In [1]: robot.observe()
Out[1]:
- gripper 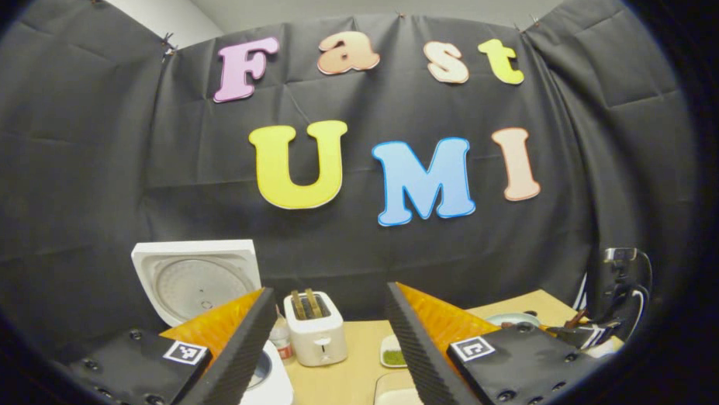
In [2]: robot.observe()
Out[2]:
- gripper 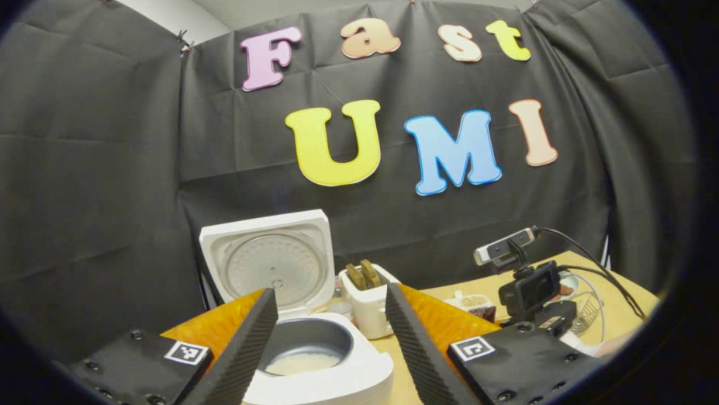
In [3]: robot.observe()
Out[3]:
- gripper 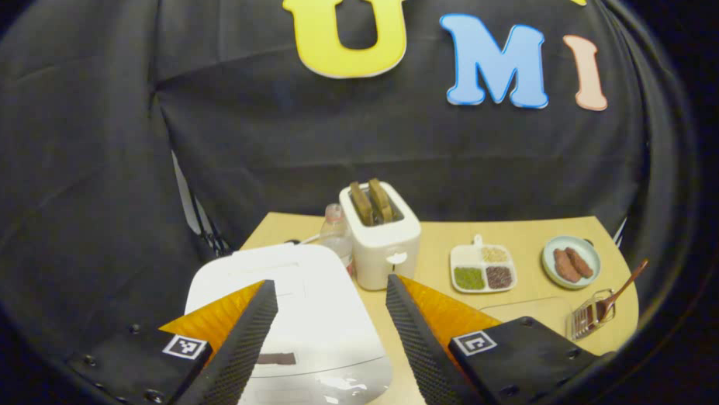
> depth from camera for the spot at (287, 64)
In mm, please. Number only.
552
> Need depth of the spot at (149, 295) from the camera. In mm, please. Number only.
606
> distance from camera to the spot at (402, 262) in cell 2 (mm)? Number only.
940
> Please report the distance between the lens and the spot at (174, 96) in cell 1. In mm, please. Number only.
796
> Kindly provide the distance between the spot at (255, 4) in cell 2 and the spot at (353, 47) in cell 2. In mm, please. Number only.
1816
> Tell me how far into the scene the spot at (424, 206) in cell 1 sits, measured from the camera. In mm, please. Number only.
873
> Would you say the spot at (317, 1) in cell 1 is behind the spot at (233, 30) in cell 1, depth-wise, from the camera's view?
no
